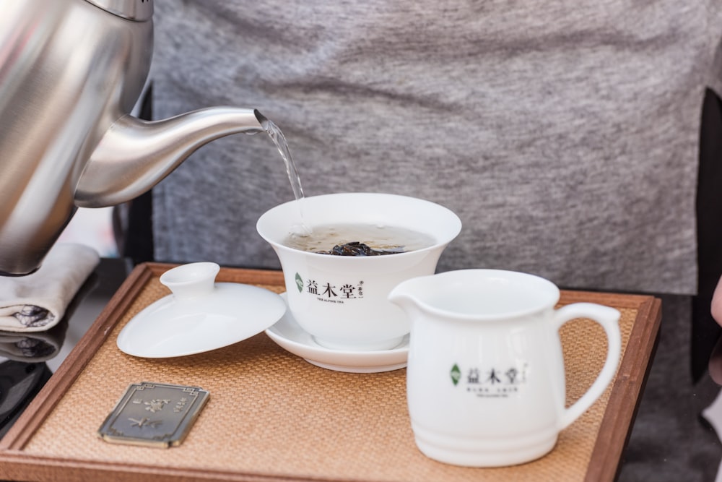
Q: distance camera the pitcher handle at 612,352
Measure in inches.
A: 24
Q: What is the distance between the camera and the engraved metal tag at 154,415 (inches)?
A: 25
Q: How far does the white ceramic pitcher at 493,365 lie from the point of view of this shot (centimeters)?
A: 58
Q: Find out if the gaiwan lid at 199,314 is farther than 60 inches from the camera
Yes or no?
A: no
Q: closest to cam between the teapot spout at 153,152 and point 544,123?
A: teapot spout at 153,152
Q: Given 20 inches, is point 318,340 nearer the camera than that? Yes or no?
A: no
